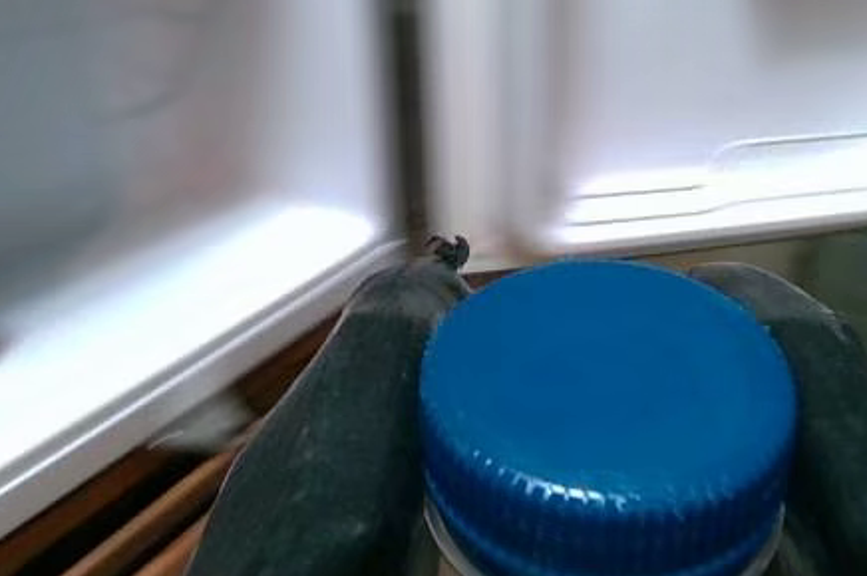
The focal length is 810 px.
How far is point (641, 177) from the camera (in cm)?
53.5
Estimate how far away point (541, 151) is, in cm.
50.2
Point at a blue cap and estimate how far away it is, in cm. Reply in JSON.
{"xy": [609, 404], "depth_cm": 6.3}
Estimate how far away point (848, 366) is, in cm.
6.8
